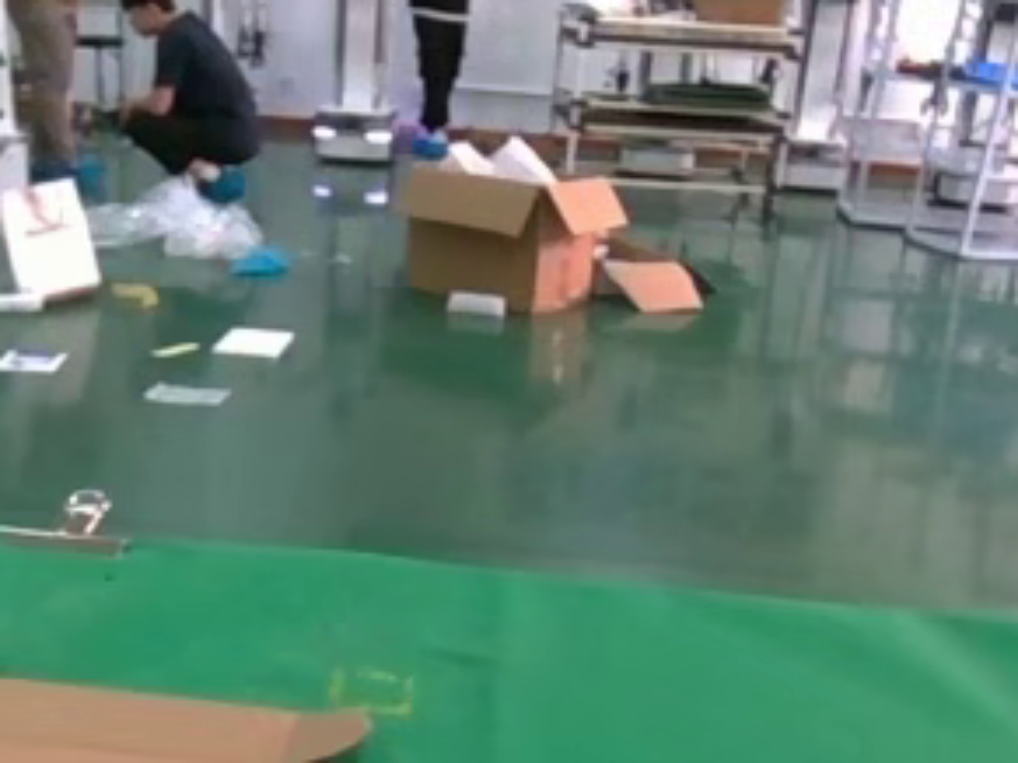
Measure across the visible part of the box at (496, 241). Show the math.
Real size: about 56.1 cm
Opposite edges: (411, 234), (592, 249)
Size in pixels = sqrt((592 - 411)^2 + (249 - 234)^2) = 182 px
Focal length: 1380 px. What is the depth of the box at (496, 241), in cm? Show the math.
Distance = focal length * real size / size in pixels = 1380 * 56.1 / 182 = 425.4 cm
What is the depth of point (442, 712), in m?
0.613
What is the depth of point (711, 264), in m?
4.706
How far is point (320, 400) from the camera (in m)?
3.371
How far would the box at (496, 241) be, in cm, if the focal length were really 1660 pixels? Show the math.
Distance = focal length * real size / size in pixels = 1660 * 56.1 / 182 = 511.7 cm
